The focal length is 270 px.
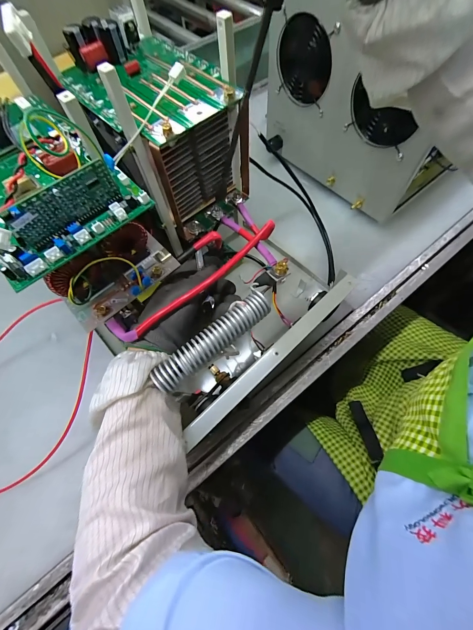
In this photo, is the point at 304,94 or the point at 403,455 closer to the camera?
the point at 403,455

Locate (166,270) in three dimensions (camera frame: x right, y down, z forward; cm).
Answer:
(-8.1, -5.1, 30.9)

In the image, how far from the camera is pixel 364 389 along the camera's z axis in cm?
60.1

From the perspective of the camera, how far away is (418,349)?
526 millimetres

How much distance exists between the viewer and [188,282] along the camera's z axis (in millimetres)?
317

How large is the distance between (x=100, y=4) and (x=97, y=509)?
22.48 inches

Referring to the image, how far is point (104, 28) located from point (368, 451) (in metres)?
0.674

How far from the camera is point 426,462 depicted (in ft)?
0.685

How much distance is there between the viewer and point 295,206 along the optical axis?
1.719ft

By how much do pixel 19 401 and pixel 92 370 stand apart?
0.128 m

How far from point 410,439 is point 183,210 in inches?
14.40

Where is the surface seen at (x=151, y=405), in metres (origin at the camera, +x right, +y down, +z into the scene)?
(-0.083, 0.088, 0.261)

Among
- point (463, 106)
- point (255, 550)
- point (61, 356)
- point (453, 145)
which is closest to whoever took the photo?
point (463, 106)

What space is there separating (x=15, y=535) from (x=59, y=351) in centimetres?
24.3

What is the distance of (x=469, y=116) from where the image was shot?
0.721 feet

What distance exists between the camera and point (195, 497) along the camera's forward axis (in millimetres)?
339

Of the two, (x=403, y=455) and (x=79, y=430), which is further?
(x=79, y=430)

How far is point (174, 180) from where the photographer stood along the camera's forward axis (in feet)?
1.075

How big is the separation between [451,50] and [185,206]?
11.24 inches

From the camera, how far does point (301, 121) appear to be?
0.503 meters

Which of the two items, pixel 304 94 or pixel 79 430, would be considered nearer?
pixel 79 430

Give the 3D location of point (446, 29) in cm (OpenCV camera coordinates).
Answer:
(13.7, -18.7, 17.6)

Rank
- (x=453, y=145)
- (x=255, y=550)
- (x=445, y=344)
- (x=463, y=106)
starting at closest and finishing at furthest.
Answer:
(x=463, y=106) < (x=453, y=145) < (x=445, y=344) < (x=255, y=550)
